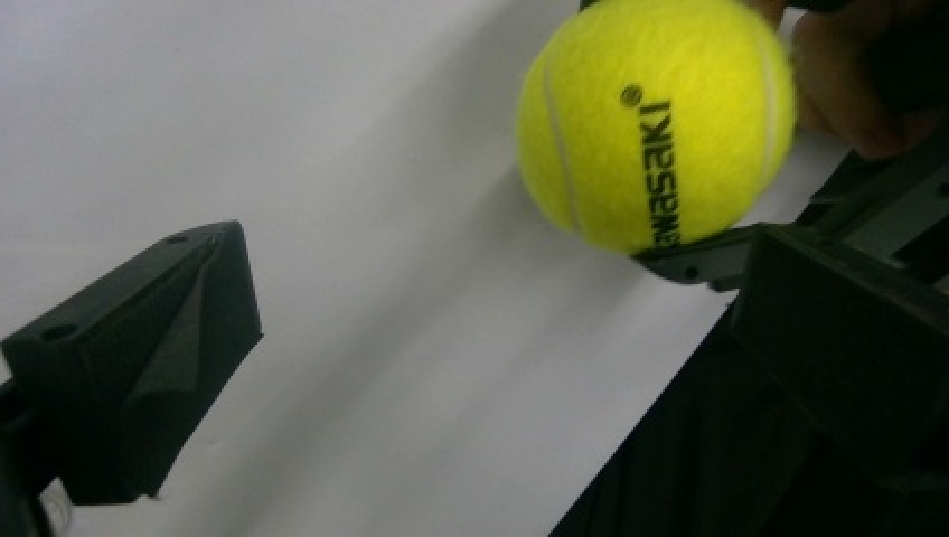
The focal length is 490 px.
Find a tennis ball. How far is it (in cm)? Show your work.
Position in the image: (656, 106)
Endpoints: (518, 127), (793, 127)
Size in the image = 793 - 518 = 275 px
Real size ≈ 6.2 cm
Distance from the camera = focal length × real size / size in the image = 490 × 6.2 / 275 = 11.0 cm
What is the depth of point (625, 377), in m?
0.19
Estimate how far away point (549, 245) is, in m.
0.18
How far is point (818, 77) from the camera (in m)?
0.16
